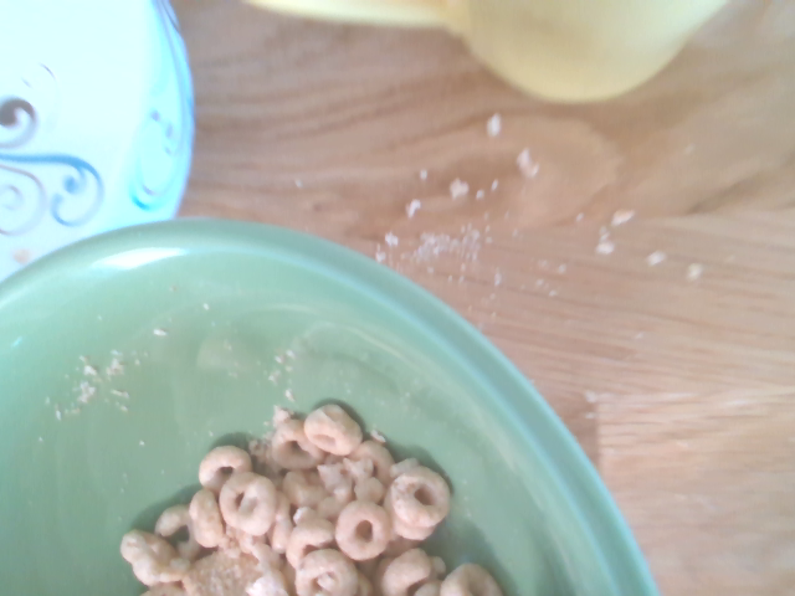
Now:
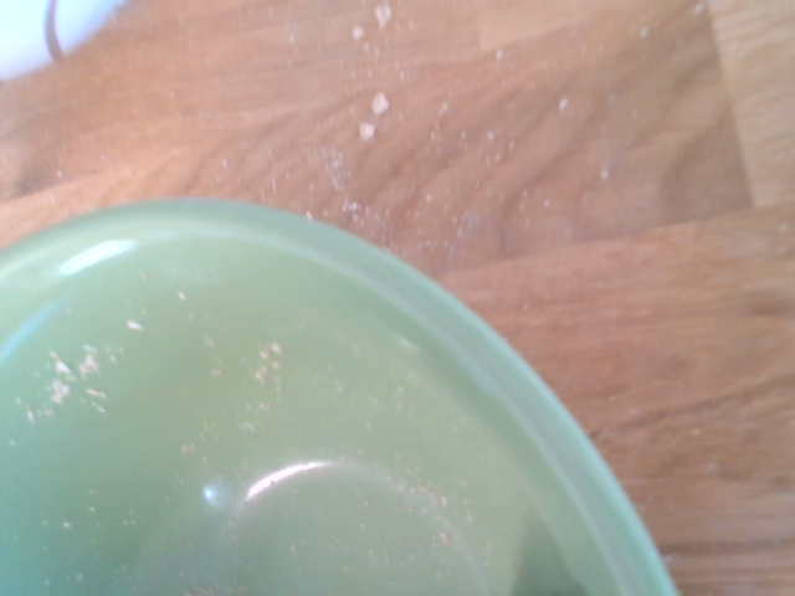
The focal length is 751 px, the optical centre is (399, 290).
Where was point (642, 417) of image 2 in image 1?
out of view
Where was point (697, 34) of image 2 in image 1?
[585, 434]
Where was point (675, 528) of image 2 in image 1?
out of view
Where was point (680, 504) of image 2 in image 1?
out of view
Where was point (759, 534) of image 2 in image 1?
out of view
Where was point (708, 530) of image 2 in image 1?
out of view
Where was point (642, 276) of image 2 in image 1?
out of view
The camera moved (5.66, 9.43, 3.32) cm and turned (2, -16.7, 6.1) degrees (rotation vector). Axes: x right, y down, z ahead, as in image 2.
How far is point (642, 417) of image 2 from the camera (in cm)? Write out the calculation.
Match in image 1: out of view, so can't triangulate
Depth ~ 15.5 cm
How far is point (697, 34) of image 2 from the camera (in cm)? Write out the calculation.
Match in image 1: (585, 434)
Lens distortion: small
With the camera's turn undone = (585, 434) rotated by (-2, 16.7, -6.1) degrees = (864, 446)
Disparity in y = 446 - 34 = 412 px
Pixels from centre = 446 - 290 = 156 px
Depth = (focal length * move down - pixels from centre * move ahead) / disparity = (751 * 9.43 - 156 * 3.32) / 412 = (7081.93 - 517.92) / 412 = 6564.01 / 412 = 15.9 cm
